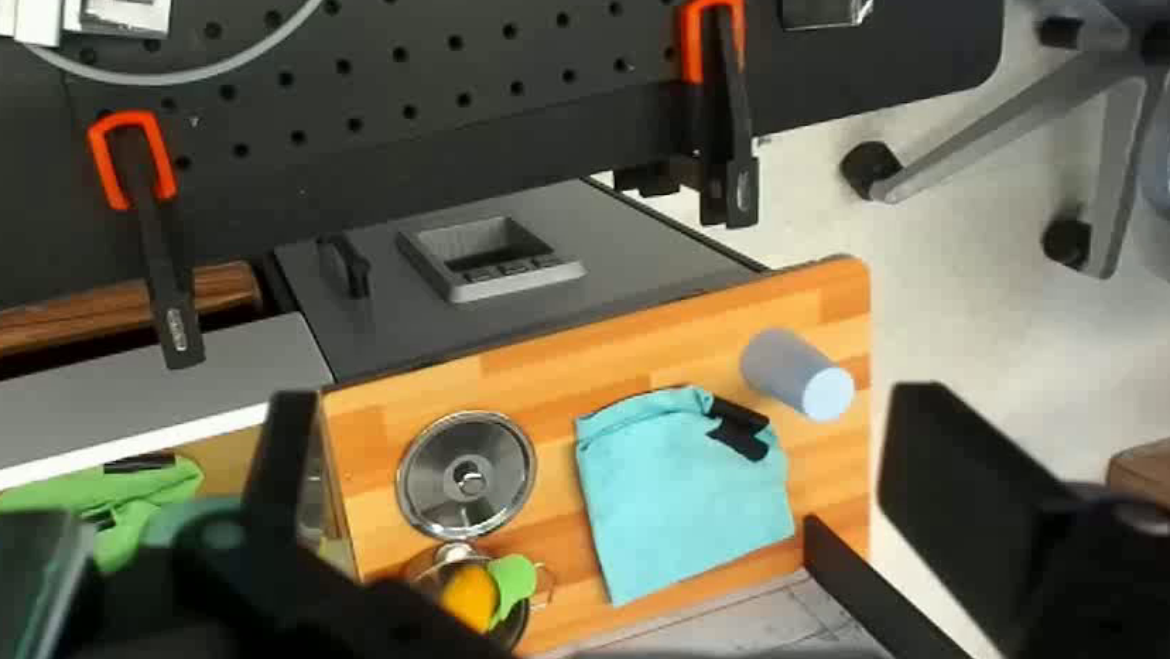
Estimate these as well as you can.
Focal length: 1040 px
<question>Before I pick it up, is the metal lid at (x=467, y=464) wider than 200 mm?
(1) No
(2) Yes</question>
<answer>1</answer>
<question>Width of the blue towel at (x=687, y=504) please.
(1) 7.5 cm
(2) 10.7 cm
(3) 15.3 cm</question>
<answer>3</answer>
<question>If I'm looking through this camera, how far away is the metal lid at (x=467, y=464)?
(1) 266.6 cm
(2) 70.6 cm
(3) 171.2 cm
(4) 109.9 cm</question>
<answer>2</answer>
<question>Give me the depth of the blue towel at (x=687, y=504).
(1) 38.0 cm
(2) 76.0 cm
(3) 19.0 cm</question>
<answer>2</answer>
